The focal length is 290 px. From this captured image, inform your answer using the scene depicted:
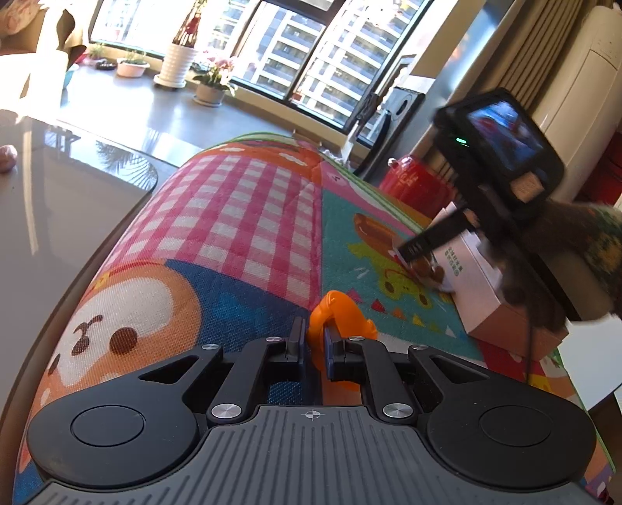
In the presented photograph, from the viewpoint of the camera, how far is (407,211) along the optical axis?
494mm

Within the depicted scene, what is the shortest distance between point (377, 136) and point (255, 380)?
5.362 ft

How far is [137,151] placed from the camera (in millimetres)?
1210

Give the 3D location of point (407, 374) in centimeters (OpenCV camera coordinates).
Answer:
(3.3, 4.0, 9.0)

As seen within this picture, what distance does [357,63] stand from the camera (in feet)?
7.596

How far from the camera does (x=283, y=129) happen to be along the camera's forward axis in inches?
97.00

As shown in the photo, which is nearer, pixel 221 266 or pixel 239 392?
pixel 239 392

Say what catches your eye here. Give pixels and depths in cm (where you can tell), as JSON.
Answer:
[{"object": "small lit screen", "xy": [505, 136]}, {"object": "pink box", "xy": [478, 283], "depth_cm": 28.3}, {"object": "packet", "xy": [430, 268]}, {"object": "play mat", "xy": [241, 217], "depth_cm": 22.7}, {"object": "orange plastic ring", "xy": [337, 311]}]

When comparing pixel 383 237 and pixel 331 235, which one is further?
pixel 383 237

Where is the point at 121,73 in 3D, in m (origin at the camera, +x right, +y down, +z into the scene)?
(-1.773, -1.705, 1.883)

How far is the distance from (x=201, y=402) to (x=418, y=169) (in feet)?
3.322

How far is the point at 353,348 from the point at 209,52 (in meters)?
2.822

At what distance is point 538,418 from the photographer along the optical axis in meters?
0.045

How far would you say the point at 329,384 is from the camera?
0.150m

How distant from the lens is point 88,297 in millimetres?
154

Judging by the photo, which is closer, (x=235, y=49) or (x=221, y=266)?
(x=221, y=266)

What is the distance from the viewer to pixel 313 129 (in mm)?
2579

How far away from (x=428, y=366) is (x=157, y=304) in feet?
0.436
